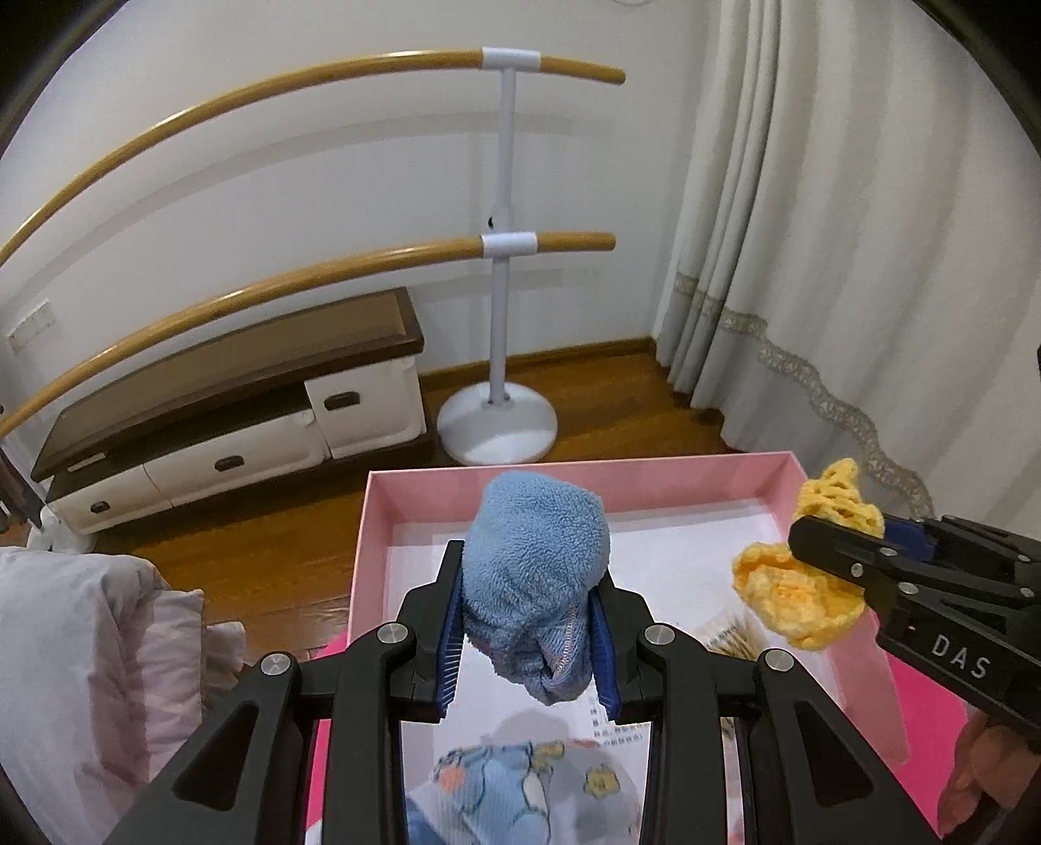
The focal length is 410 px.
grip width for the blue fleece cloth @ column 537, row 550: 3 cm
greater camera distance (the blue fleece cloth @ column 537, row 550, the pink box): the pink box
